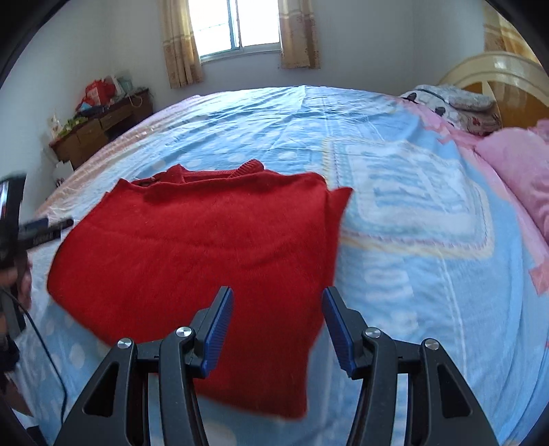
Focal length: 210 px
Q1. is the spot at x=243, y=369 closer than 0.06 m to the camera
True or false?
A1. False

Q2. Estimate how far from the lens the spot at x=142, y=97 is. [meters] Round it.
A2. It's 1.54 m away.

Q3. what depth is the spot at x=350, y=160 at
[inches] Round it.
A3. Looks like 12 in.

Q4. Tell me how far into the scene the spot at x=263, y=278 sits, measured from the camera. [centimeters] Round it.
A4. That's 15 cm.

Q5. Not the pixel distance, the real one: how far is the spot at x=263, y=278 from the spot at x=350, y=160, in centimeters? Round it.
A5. That's roughly 25 cm.

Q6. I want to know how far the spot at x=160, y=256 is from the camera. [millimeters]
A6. Depth: 180 mm.

